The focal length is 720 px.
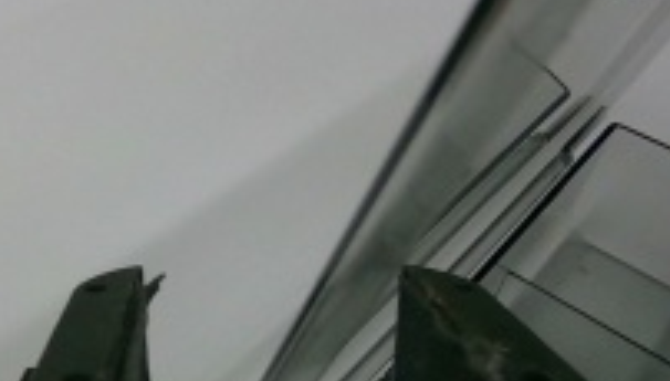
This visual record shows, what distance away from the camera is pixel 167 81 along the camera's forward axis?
0.307 m

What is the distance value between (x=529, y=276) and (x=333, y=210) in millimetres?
69

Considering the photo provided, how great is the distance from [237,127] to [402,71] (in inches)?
3.53

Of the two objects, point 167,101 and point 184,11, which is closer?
point 167,101

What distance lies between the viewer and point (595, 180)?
10.01 inches

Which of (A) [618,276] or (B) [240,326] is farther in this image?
(A) [618,276]

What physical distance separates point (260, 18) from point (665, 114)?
18.7 centimetres

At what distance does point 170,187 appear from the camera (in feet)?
0.841

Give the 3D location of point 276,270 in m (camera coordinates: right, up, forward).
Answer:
(-0.019, -0.026, 0.234)

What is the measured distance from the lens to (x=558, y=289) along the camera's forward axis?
248 millimetres

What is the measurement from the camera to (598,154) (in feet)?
0.792

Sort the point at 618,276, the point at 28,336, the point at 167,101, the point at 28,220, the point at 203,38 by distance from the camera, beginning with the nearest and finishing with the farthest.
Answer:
1. the point at 28,336
2. the point at 28,220
3. the point at 618,276
4. the point at 167,101
5. the point at 203,38

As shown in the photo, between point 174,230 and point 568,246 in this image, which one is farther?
point 568,246

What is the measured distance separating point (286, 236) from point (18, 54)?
0.509 feet

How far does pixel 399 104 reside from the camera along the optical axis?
320mm

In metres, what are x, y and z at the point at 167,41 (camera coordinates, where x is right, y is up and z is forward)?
(-0.077, 0.068, 0.331)

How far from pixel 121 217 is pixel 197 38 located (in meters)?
0.125

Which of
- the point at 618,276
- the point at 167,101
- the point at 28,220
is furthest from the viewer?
the point at 167,101

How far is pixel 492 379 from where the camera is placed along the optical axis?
73 mm

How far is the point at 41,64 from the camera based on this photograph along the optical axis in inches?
11.91

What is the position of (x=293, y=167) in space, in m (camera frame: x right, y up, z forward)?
(-0.017, 0.008, 0.276)

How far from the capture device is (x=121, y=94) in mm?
295

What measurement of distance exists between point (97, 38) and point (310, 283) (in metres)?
0.168
